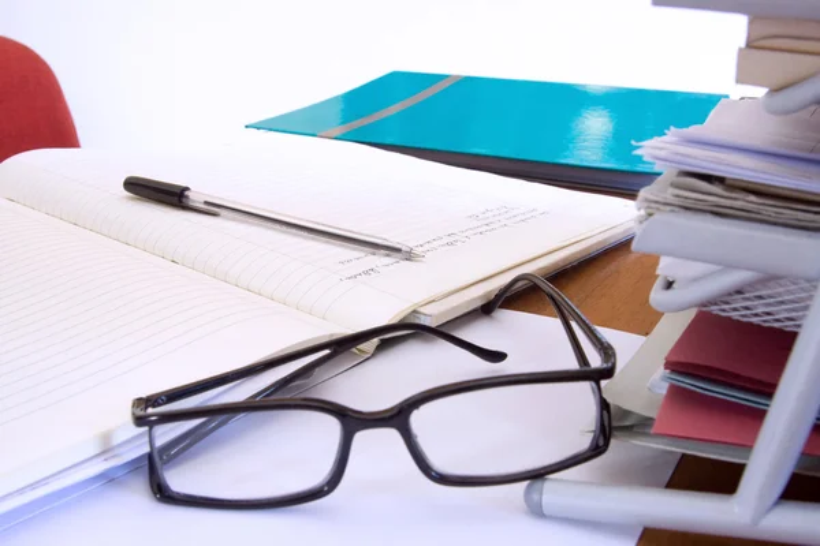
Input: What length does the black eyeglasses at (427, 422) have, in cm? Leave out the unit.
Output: 13.9
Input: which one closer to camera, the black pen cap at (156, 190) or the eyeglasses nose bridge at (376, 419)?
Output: eyeglasses nose bridge
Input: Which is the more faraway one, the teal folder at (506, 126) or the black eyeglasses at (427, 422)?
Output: teal folder
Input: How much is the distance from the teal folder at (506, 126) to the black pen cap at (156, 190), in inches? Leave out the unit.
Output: 9.4
